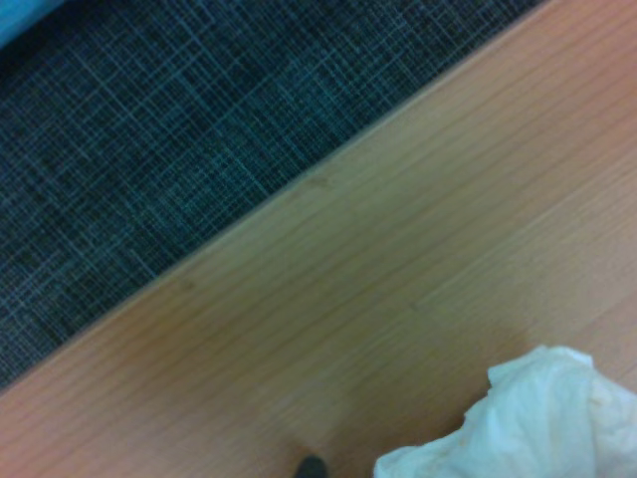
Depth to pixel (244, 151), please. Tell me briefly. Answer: Pixel (244, 151) is at a depth of 0.605 m.
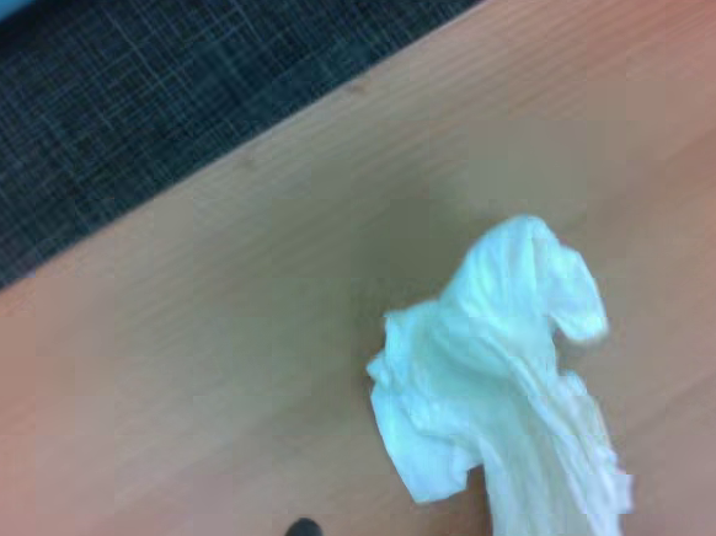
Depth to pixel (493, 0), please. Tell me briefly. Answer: Pixel (493, 0) is at a depth of 0.231 m.
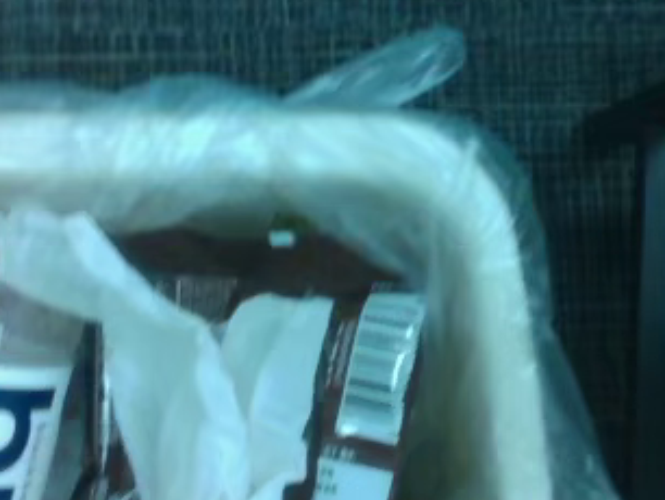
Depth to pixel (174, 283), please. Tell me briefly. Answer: Pixel (174, 283) is at a depth of 0.391 m.
